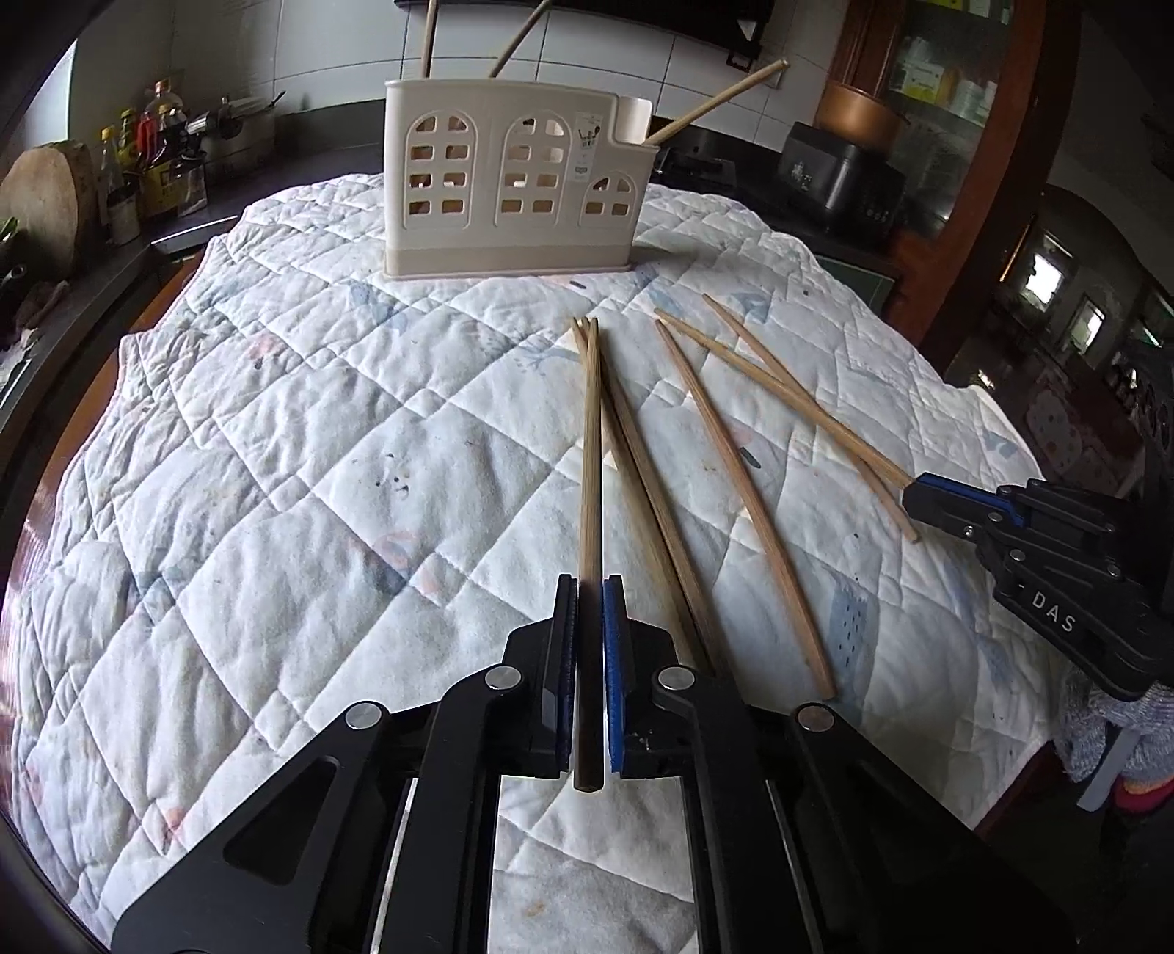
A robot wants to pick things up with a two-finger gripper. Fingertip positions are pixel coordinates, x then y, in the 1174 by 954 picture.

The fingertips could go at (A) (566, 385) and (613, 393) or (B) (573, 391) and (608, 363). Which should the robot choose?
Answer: A

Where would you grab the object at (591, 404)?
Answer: [[558, 374], [624, 379]]

